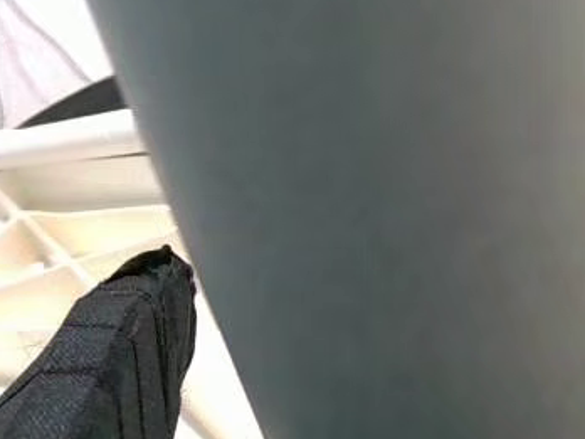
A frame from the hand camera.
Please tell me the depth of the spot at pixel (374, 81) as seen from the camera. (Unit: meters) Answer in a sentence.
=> Looking through the camera, the spot at pixel (374, 81) is about 0.044 metres away.
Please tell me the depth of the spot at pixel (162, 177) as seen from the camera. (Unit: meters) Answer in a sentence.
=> Looking through the camera, the spot at pixel (162, 177) is about 0.058 metres away.
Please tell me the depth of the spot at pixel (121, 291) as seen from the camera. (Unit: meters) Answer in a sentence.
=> Looking through the camera, the spot at pixel (121, 291) is about 0.089 metres away.
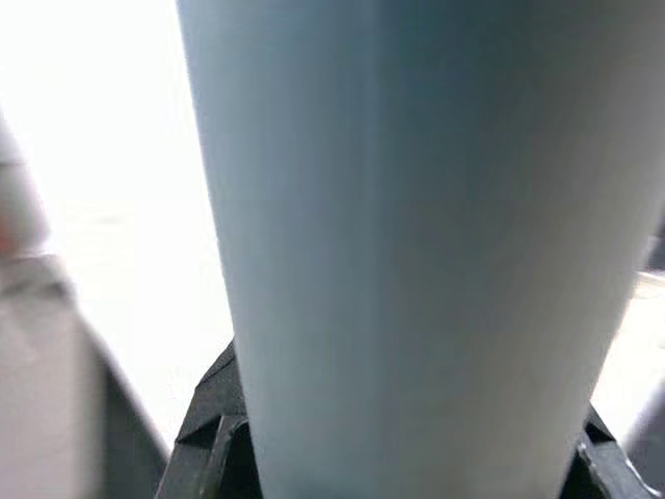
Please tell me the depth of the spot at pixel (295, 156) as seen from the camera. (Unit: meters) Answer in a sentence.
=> Looking through the camera, the spot at pixel (295, 156) is about 0.045 metres away.
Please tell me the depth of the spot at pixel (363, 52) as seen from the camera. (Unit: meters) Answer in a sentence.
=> Looking through the camera, the spot at pixel (363, 52) is about 0.040 metres away.
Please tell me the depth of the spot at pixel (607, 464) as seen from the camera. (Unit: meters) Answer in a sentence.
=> Looking through the camera, the spot at pixel (607, 464) is about 0.063 metres away.
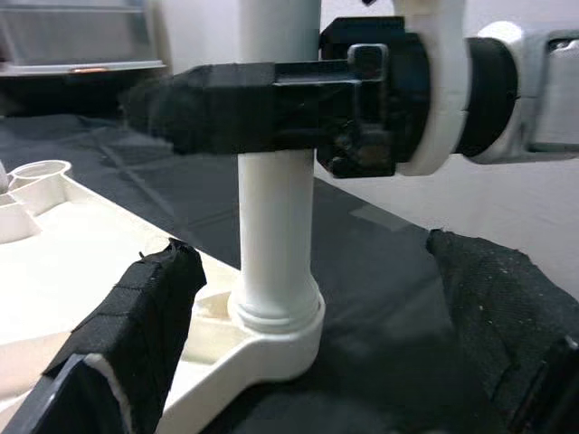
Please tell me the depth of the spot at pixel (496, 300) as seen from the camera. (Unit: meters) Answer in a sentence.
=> Looking through the camera, the spot at pixel (496, 300) is about 0.075 metres away.
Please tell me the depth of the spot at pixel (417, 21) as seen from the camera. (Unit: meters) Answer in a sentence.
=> Looking through the camera, the spot at pixel (417, 21) is about 0.142 metres away.
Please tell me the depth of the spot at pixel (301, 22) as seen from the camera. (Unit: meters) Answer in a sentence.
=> Looking through the camera, the spot at pixel (301, 22) is about 0.147 metres away.
